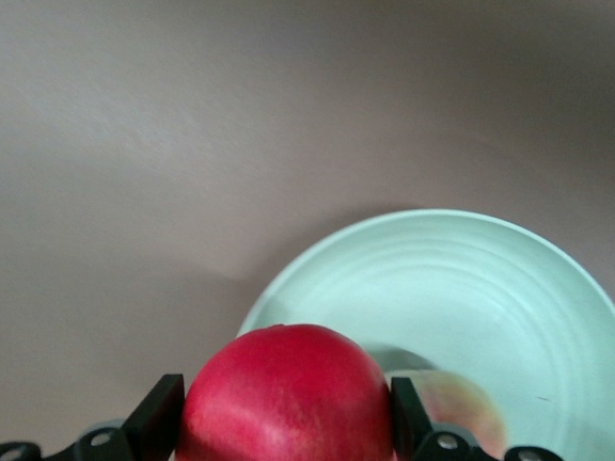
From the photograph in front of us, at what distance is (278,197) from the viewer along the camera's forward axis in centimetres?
24.0

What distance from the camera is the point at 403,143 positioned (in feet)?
0.78

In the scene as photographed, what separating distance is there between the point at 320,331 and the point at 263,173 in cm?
12.1

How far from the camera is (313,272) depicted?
0.23 metres

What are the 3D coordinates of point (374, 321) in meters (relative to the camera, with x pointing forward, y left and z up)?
(0.234, -0.038, -0.052)

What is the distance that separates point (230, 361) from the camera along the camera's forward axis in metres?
0.13

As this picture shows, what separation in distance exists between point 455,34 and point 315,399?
0.22 meters

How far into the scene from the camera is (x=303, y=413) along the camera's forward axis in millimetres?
118

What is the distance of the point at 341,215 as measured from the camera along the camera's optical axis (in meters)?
0.24

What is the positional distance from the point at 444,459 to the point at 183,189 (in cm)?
19.5

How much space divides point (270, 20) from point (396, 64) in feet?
0.25

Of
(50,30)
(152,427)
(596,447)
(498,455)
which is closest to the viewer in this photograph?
(152,427)

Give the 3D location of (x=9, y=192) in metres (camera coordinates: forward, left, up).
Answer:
(0.245, 0.175, 0.022)

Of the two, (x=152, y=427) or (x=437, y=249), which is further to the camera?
(x=437, y=249)

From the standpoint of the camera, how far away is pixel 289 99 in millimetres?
240

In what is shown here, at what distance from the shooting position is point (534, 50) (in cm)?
23.7
